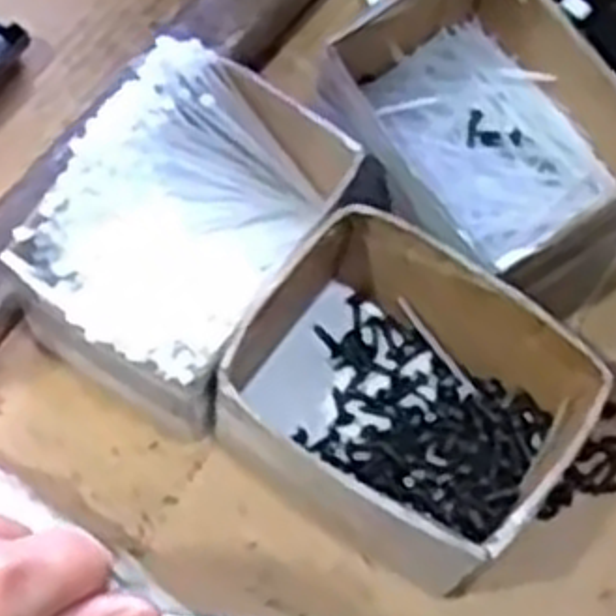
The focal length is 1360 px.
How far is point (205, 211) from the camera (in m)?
0.483
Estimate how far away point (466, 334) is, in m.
0.475
